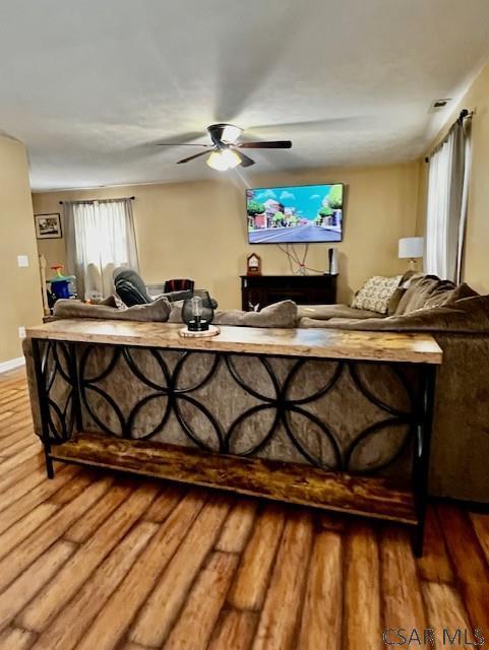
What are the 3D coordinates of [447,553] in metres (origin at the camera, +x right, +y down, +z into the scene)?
(0.81, 0.91, 1.54)

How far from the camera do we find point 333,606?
1309 millimetres

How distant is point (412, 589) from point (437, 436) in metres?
0.64

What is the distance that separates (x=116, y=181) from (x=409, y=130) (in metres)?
4.39

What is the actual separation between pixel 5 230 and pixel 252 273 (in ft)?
10.9

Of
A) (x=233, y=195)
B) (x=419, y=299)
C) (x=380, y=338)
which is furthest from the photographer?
(x=233, y=195)

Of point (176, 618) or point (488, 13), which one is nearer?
point (176, 618)

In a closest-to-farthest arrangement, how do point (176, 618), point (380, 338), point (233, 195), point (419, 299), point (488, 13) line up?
point (176, 618)
point (380, 338)
point (488, 13)
point (419, 299)
point (233, 195)

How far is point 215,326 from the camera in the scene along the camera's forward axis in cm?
200

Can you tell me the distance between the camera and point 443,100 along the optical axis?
10.3 ft

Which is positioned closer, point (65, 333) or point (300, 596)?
point (300, 596)

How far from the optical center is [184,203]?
6359 millimetres

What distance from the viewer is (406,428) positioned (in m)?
1.77

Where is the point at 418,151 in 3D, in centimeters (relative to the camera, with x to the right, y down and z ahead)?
(215, -215, 477)

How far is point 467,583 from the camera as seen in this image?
1.39 metres

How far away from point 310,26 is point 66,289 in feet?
16.9

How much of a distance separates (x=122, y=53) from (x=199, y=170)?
128 inches

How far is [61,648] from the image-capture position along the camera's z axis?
1.18 metres

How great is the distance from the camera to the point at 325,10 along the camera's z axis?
1.95m

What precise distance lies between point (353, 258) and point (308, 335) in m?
4.39

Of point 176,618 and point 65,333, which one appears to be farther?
point 65,333

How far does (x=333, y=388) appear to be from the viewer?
71.7 inches

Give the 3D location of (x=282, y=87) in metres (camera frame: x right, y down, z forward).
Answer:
(0.28, -1.75, 2.84)
